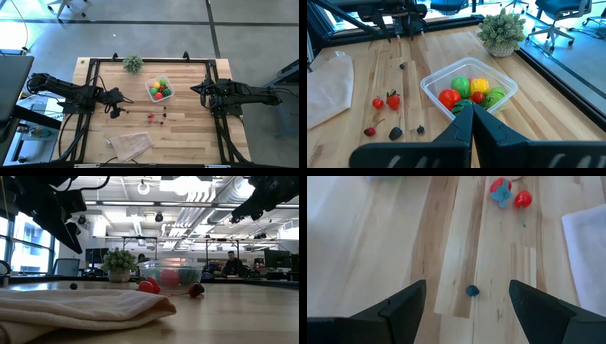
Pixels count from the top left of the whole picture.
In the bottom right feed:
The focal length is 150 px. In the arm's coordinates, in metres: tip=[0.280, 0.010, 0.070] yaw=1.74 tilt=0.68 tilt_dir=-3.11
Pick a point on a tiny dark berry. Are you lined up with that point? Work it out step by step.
Tiny dark berry: pixel (472, 290)
Spot straight below the gripper: (458, 298)
Offset right in the picture ≈ 0.017 m
Offset up in the picture ≈ 0.009 m
Picture right, in the arm's axes = (cos(yaw), sin(yaw)) = (cos(1.74), sin(1.74)) = (-0.168, 0.986)
Picture up, in the arm's axes = (-sin(yaw), cos(yaw)) = (-0.986, -0.168)
Move = offset right × picture right + offset up × picture up = 0.017 × (-0.168, 0.986) + 0.009 × (-0.986, -0.168) = (-0.012, 0.015) m
Goal = tip + move = (0.280, 0.010) + (-0.012, 0.015) = (0.268, 0.025) m
Distance to move = √((-0.012)² + 0.015²) = 0.019 m
Lined up (within 0.02 m)? 0.019 < 0.02, so yes
